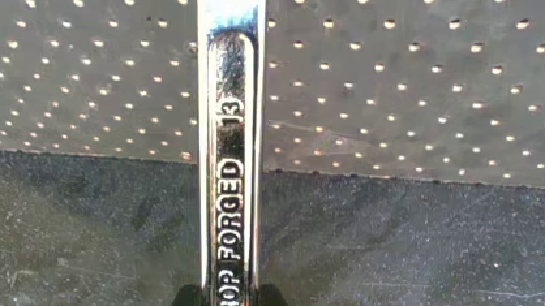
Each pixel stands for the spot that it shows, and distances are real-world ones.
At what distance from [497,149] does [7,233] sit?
0.327m

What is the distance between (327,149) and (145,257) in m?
0.140

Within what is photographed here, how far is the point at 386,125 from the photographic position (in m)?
0.250

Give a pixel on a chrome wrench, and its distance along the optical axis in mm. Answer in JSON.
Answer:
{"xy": [230, 145], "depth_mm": 74}

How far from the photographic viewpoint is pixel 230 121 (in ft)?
0.241

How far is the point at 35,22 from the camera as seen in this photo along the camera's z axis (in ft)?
0.668

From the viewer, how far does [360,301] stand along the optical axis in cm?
25.9

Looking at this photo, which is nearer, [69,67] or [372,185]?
[69,67]

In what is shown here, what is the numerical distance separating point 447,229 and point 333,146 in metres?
0.089

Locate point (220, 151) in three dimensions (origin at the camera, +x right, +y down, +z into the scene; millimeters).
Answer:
(-9, 0, 75)

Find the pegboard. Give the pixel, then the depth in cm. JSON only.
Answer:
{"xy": [436, 52], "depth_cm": 20.3}

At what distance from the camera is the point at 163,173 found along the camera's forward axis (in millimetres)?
305

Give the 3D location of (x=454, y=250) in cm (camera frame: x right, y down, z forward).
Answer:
(10.9, 6.0, 27.2)

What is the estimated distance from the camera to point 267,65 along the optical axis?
218 mm

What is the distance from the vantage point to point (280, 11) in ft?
0.619

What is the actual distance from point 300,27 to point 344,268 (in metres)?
0.151

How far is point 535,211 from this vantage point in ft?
0.927

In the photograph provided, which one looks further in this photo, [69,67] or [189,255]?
[189,255]

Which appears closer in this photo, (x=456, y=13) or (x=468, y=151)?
(x=456, y=13)
